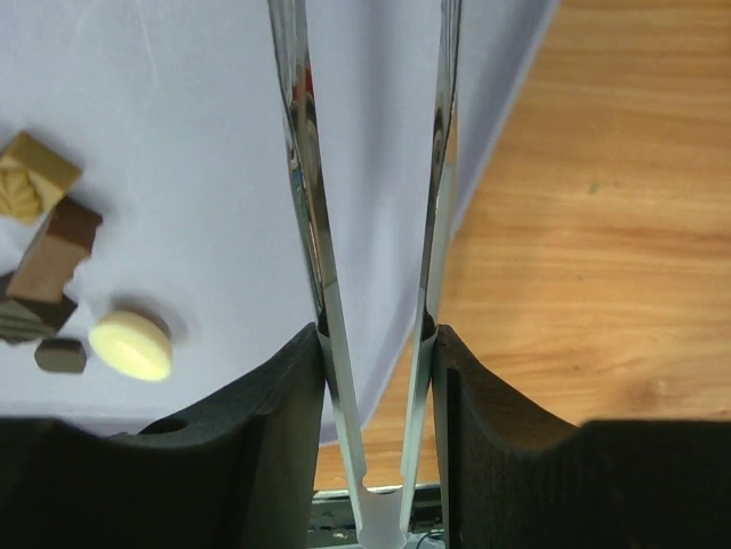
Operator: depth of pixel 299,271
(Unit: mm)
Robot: roughly 212 mm
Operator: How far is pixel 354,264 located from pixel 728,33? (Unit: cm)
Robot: roughly 15.7 cm
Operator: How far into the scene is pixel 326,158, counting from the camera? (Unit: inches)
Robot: roughly 6.8 in
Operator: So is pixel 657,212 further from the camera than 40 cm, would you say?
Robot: no
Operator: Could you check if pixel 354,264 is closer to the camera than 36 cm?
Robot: yes
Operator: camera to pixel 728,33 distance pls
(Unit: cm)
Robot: roughly 15.4 cm
